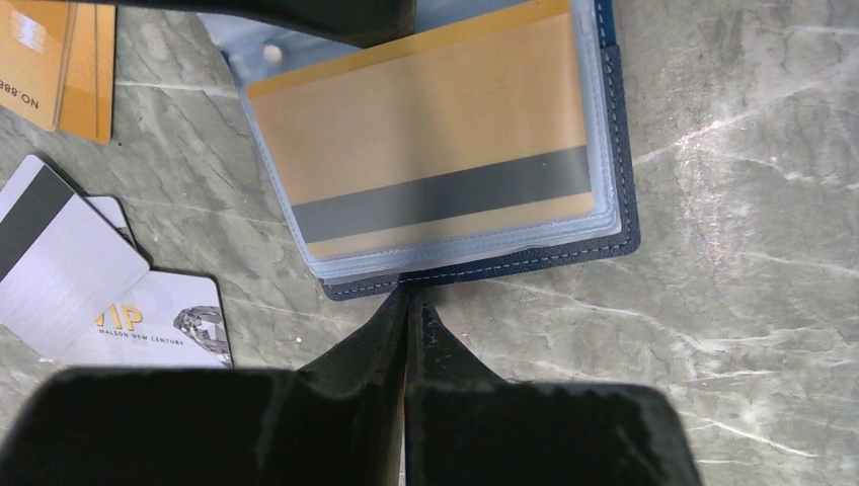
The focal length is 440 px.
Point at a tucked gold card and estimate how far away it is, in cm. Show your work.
Location: (421, 131)
Opposite edges: (278, 172), (581, 102)
Apparent span = √((581 - 278)² + (172 - 102)²) = 311 px
Real span ≈ 8.5 cm
Depth = focal length × real span / apparent span = 440 × 8.5 / 311 = 12.0 cm
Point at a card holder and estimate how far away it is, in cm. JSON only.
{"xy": [616, 245], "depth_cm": 12.8}
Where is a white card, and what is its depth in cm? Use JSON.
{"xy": [70, 263], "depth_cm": 16.8}
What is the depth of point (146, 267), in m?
0.16
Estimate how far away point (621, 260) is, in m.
0.14
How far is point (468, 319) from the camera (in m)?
0.15
